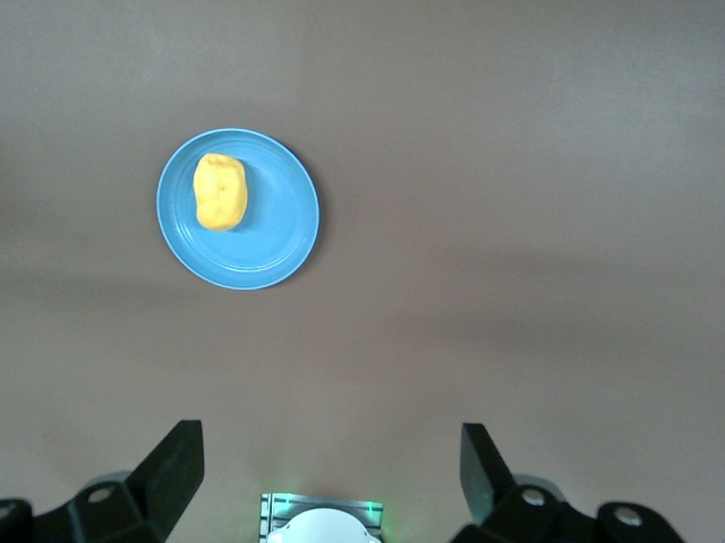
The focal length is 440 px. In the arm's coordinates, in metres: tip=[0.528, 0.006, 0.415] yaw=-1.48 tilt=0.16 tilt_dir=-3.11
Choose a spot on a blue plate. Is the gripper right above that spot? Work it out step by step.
Blue plate: at (255, 255)
Spot straight below the gripper: (356, 231)
Error right in the picture ~ -0.131 m
Error up in the picture ~ -0.029 m
Picture right, in the arm's axes = (cos(yaw), sin(yaw)) = (cos(-1.48), sin(-1.48)) = (0.091, -0.996)
Picture up, in the arm's axes = (-sin(yaw), cos(yaw)) = (0.996, 0.091)
Move = error right * picture right + error up * picture up = -0.131 * (0.091, -0.996) + (-0.029) * (0.996, 0.091) = (-0.041, 0.128) m
Target = tip + move = (0.528, 0.006) + (-0.041, 0.128) = (0.487, 0.134) m
Distance to move = sqrt((-0.041)**2 + 0.128**2) = 0.134 m
Lined up (within 0.02 m)? 0.134 >= 0.02, so no
